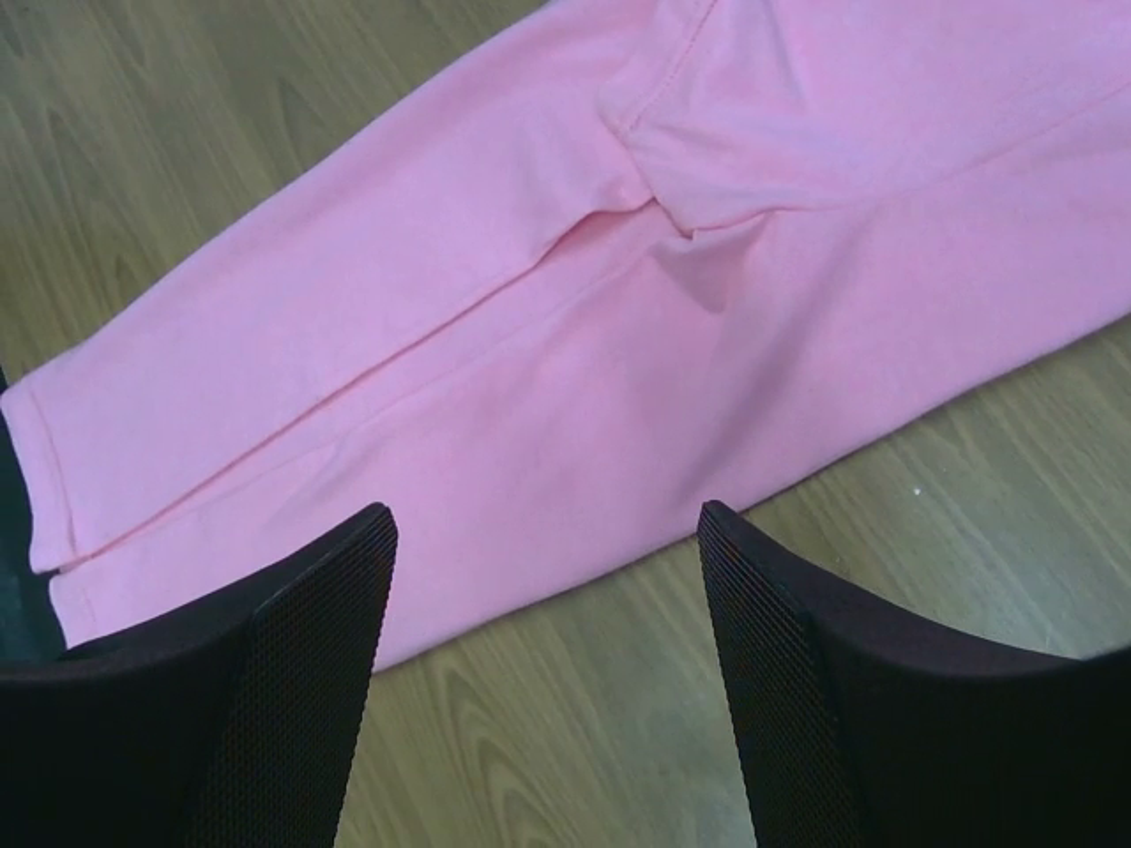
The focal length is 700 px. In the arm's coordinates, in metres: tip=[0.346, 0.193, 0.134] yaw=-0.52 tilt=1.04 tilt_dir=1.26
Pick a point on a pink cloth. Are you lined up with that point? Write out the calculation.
Pink cloth: at (674, 248)
Going straight down, the gripper lands at: (658, 517)
Gap right in the image ≈ 0.011 m
Gap up in the image ≈ 0.098 m
Image right, in the arm's axes = (cos(yaw), sin(yaw)) = (cos(-0.52), sin(-0.52)) = (0.868, -0.497)
Image up, in the arm's axes = (-sin(yaw), cos(yaw)) = (0.497, 0.868)
Move = gap right × image right + gap up × image up = 0.011 × (0.868, -0.497) + 0.098 × (0.497, 0.868) = (0.058, 0.080) m
Target = tip + move = (0.346, 0.193) + (0.058, 0.080) = (0.404, 0.273) m
Length of the move = √(0.058² + 0.080²) = 0.099 m
Lined up (within 0.02 m)? 0.099 ≥ 0.02, so no
